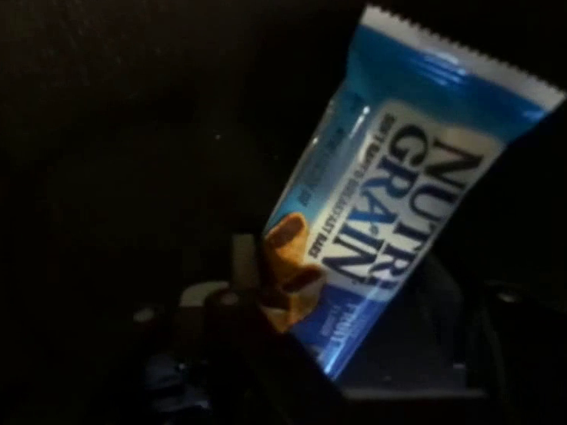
(1) quick q: the point at (165,129) under 10 inches from the cam?
Options: Yes | No
Solution: Yes
(2) what depth is the point at (278,195) at
Options: 4.1 inches | 6.4 inches
Solution: 6.4 inches
(3) distance camera the point at (170,87)
Options: 5.9 inches | 42.7 inches | 11.4 inches | 22.0 inches
Solution: 5.9 inches
(4) Please tell me the depth of the point at (238,118) as seen from the camera.
Options: 6.0 inches | 2.8 inches
Solution: 6.0 inches
(5) What is the depth value of the point at (168,81)?
Options: 8.4 inches | 12.3 inches | 17.8 inches | 5.8 inches
Solution: 5.8 inches
(6) Depth reading at the point at (144,130)?
Options: 12.4 inches | 6.1 inches | 8.7 inches
Solution: 6.1 inches
(7) How far from the point at (418,12) is the point at (168,81)?
Options: 2.6 inches | 4.9 inches | 9.4 inches
Solution: 2.6 inches
(8) how far the point at (278,195) from the point at (165,129)
Options: 1.0 inches | 1.4 inches
Solution: 1.4 inches
